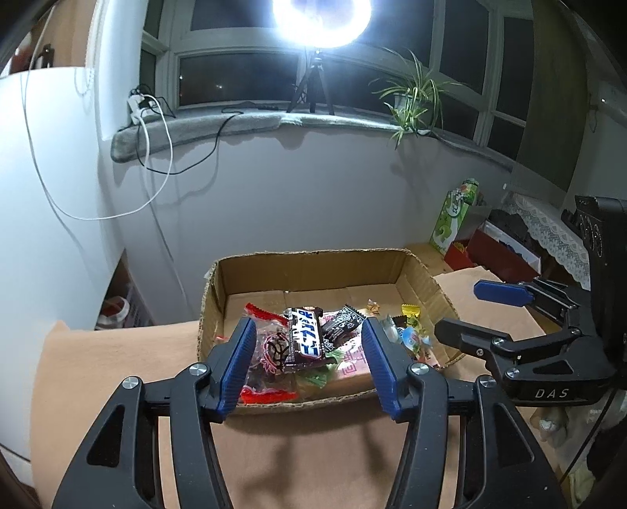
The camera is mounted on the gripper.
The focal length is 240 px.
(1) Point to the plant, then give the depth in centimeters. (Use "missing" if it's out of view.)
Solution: (412, 102), 51 centimetres
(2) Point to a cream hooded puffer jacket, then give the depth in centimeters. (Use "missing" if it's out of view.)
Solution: missing
